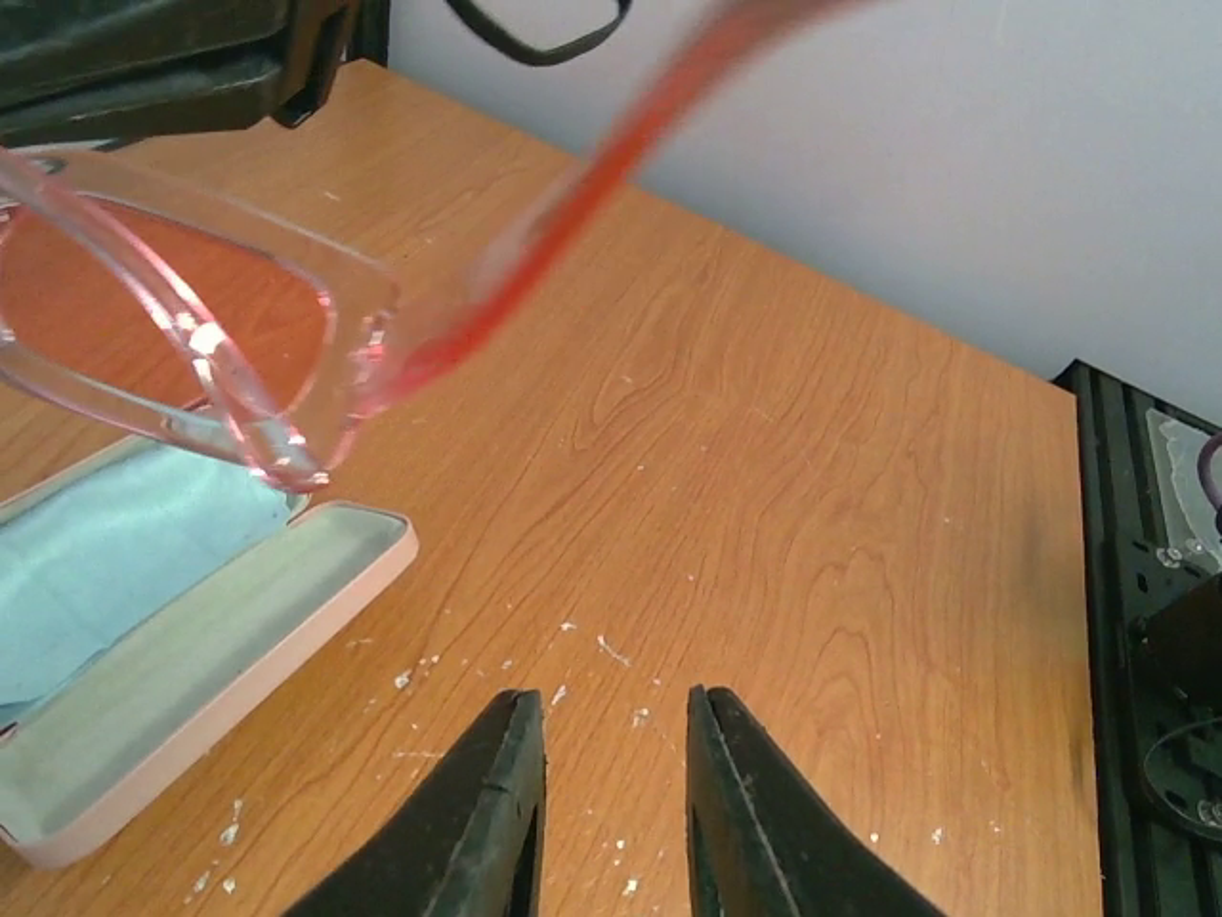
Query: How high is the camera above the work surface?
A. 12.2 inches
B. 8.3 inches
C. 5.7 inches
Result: A
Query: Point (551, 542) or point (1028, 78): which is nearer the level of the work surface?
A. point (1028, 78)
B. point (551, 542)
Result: B
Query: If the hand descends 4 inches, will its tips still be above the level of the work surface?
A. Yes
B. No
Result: A
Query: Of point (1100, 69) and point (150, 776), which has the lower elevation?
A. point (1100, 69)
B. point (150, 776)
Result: B
